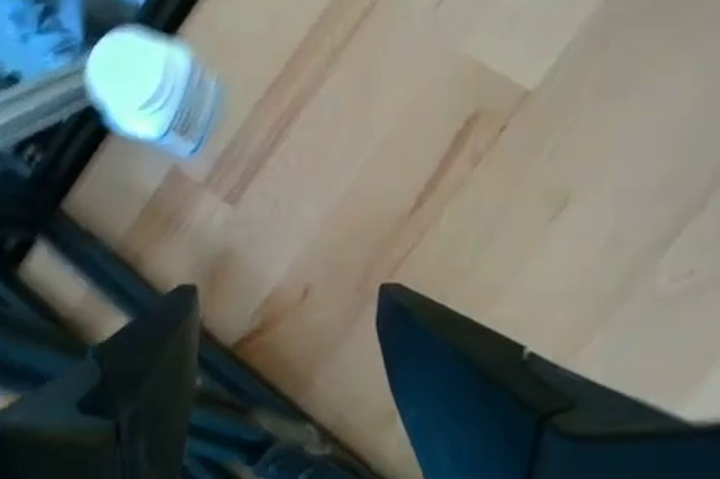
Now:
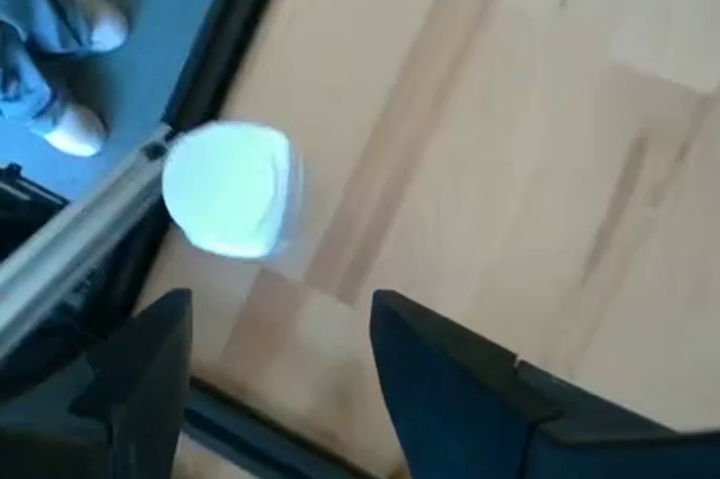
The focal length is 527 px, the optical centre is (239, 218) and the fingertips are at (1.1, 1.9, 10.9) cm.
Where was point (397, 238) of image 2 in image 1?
[279, 159]
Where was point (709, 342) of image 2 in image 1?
[483, 275]
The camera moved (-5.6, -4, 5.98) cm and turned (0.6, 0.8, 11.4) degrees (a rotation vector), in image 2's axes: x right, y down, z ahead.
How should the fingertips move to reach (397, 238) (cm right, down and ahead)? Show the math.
In image 1: (279, 159)
Lens distortion: small
Without the rotation = (279, 159) rotated by (-0.6, -0.8, -11.4) degrees = (260, 159)
Shift in x = 260 - 397 = -137 px
Pixels from centre = 260 - 239 = 21 px
Depth = (focal length * move right - pixels from centre * move ahead) / shift = (527 * (-5.6) - 21 * 5.98) / (-137) = (-2951.2 - 125.58) / (-137) = -3076.78 / (-137) = 22.5 cm
Right of the camera = (x - centre x) * depth / focal length = (397 - 239) * 22.5 / 527 = 6.7 cm
Down from the camera = (y - centre y) * depth / focal length = (238 - 218) * 22.5 / 527 = 0.9 cm
From the fingertips = (right, down, depth) - fingertips = (6.7, 0.9, 22.5) - (1.1, 1.9, 10.9) = (5.6, -1.0, 11.6) cm
Between the fingers? no
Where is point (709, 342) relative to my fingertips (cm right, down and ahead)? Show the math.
In image 1: (483, 275)
Lens distortion: small
Without the rotation = (483, 275) rotated by (-0.6, -0.8, -11.4) degrees = (481, 232)
Shift in x = 481 - 709 = -228 px
Pixels from centre = 481 - 239 = 242 px
Depth = (focal length * move right - pixels from centre * move ahead) / shift = (527 * (-5.6) - 242 * 5.98) / (-228) = (-2951.2 - 1447.16) / (-228) = -4398.36 / (-228) = 19.3 cm
Right of the camera ≈ 17.5 cm
Down from the camera ≈ 4.6 cm
From the fingertips = (right, down, depth) - fingertips = (17.5, 4.6, 19.3) - (1.1, 1.9, 10.9) = (16.4, 2.7, 8.4) cm
Between the fingers? no
